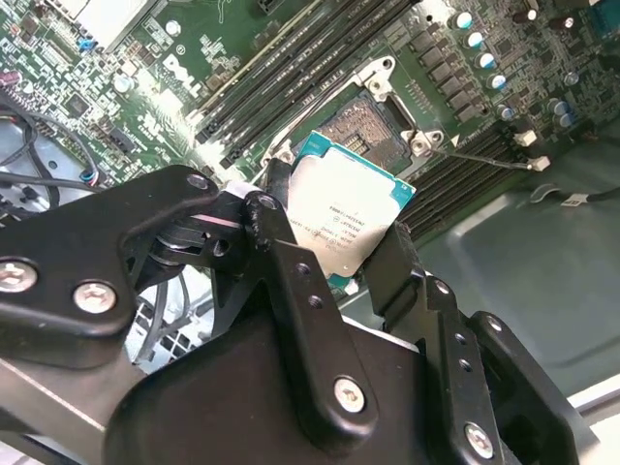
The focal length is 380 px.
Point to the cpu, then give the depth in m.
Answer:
(344, 218), 0.144 m

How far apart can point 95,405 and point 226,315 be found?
0.153ft

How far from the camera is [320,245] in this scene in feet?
0.490

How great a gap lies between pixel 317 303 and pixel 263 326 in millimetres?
12

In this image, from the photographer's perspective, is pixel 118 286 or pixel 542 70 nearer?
pixel 118 286

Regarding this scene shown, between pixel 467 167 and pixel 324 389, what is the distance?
230 millimetres

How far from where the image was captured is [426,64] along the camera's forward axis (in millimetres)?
224

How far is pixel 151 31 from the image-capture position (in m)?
0.219

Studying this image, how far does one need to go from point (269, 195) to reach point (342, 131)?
0.139m

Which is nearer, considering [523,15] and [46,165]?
[523,15]

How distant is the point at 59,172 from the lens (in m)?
0.270

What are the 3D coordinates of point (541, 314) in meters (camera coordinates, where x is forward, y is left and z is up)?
(0.186, -0.114, -0.041)

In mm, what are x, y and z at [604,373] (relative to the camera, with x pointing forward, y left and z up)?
(149, -116, -56)

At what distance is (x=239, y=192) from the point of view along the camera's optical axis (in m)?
0.123

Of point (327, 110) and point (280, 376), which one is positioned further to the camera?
point (327, 110)

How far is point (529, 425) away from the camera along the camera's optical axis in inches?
3.65

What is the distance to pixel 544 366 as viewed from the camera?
166 millimetres

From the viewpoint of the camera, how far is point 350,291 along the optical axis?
27.9 cm
